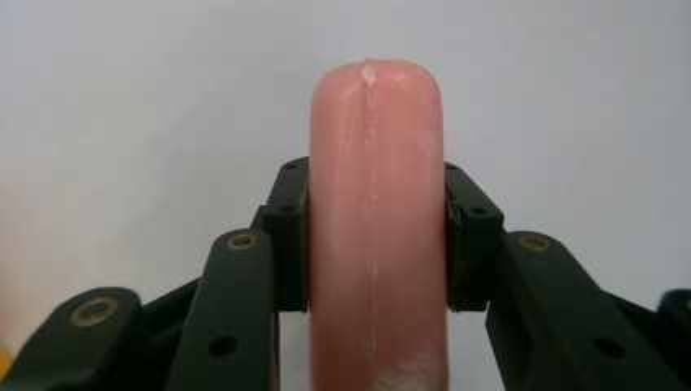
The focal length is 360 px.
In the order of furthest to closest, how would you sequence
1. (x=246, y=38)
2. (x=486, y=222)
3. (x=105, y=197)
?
(x=246, y=38), (x=105, y=197), (x=486, y=222)

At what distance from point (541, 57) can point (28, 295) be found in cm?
27.5

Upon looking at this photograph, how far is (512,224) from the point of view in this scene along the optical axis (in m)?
0.172

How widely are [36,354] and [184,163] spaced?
13.1 centimetres

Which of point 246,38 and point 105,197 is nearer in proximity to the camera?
point 105,197

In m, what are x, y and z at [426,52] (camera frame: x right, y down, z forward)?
(0.043, -0.076, 0.189)

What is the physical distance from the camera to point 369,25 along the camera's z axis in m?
0.190

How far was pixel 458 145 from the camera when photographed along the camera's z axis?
0.589 ft

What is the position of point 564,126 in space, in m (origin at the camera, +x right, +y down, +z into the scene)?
(0.115, -0.037, 0.185)

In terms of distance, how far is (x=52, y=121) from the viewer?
0.170 metres

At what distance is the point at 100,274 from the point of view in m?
0.156

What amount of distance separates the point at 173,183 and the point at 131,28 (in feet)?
0.288

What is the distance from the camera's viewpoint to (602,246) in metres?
0.173

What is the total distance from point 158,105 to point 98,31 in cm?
5.3

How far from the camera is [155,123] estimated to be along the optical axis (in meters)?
0.173

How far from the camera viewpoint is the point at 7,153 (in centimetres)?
16.5

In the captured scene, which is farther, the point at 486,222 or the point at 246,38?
the point at 246,38

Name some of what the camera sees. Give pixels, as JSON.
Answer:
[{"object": "pink sausage-shaped toy", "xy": [375, 202]}]
